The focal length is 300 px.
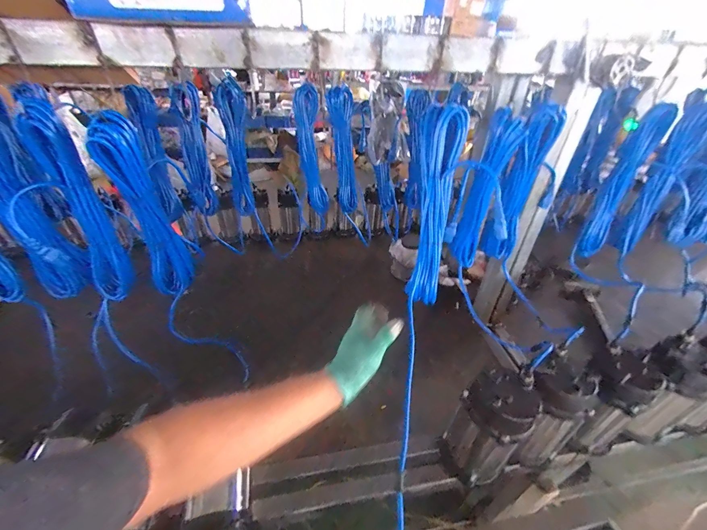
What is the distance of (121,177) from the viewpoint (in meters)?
0.565

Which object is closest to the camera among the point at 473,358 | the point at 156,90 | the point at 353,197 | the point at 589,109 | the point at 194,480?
the point at 194,480

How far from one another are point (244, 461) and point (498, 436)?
0.435 meters

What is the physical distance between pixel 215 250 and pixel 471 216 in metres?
1.042

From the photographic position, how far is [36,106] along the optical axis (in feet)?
1.412

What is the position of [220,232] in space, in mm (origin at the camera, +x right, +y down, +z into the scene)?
(-571, -137, 1305)

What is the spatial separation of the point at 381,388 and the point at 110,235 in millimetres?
716

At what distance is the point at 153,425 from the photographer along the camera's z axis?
37.3cm

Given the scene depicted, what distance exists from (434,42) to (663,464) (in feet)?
5.884

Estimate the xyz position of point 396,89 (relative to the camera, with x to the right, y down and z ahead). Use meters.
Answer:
(0.115, -0.470, 0.816)

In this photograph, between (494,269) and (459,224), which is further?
(494,269)

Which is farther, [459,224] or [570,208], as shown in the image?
[570,208]

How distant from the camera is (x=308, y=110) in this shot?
33.54 inches

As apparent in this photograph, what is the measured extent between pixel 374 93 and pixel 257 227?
77.7 cm

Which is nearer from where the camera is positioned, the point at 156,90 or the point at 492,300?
the point at 156,90

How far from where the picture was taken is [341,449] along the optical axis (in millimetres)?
713

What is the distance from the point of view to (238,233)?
133.8cm

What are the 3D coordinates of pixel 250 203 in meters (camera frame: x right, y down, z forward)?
(-0.324, -0.194, 0.960)

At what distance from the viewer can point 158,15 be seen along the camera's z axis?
0.418 m

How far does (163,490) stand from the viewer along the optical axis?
34.2 centimetres

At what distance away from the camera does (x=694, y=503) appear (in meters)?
1.267

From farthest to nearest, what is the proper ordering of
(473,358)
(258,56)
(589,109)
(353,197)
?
1. (353,197)
2. (473,358)
3. (589,109)
4. (258,56)

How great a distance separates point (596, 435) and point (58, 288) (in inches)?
47.59
